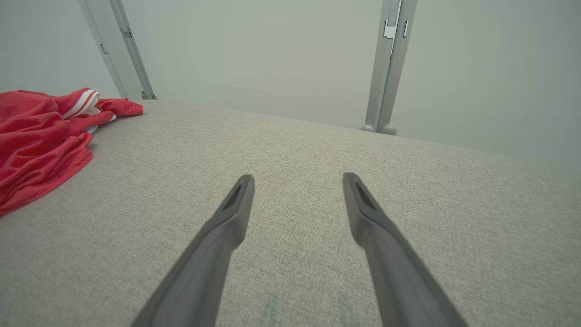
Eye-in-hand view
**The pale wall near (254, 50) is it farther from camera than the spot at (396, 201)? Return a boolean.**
true

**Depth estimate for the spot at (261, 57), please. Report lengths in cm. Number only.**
66.6

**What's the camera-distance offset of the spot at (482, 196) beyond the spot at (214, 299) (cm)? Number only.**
15.5

